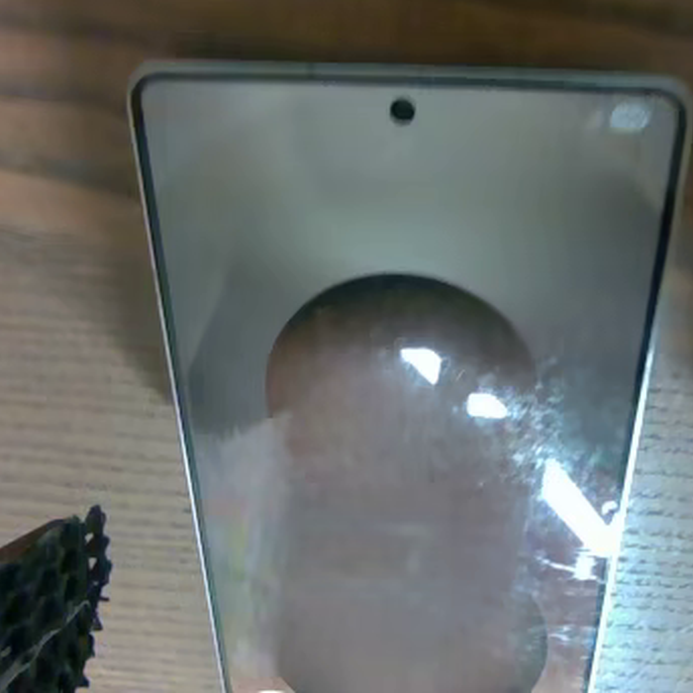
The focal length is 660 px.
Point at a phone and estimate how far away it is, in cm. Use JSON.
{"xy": [415, 215], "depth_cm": 9.7}
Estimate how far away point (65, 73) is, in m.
0.097
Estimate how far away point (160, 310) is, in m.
0.111
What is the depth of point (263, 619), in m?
0.131
